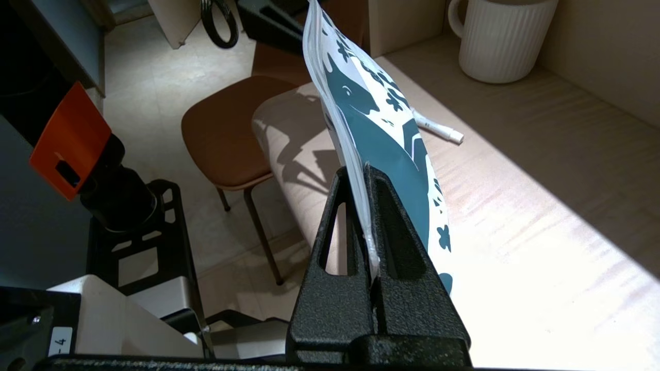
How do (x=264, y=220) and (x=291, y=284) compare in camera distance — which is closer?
(x=291, y=284)

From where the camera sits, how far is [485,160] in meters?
0.339

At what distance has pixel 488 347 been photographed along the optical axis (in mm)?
228

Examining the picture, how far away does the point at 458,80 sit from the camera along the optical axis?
16.89 inches

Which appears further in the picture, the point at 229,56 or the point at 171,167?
the point at 229,56

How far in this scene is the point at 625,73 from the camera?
34.2cm

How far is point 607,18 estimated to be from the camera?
1.103 feet

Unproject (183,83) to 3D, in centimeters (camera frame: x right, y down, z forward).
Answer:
(-94.2, -64.1, 209.9)

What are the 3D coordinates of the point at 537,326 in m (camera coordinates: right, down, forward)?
(0.147, 0.102, 0.232)

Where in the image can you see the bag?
(371, 119)

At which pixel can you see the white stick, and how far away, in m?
[438, 130], 0.368 m

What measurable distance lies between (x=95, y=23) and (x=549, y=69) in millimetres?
3452

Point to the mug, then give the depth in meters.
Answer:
[502, 38], 0.368 meters

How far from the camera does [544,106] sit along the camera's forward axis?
1.239 ft

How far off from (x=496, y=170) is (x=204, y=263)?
113.9 cm

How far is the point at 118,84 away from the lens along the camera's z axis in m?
2.250

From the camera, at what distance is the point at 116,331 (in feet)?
0.835

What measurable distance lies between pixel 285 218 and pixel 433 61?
0.943 meters

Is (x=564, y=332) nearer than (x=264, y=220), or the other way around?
(x=564, y=332)

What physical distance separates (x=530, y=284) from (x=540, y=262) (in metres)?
0.022
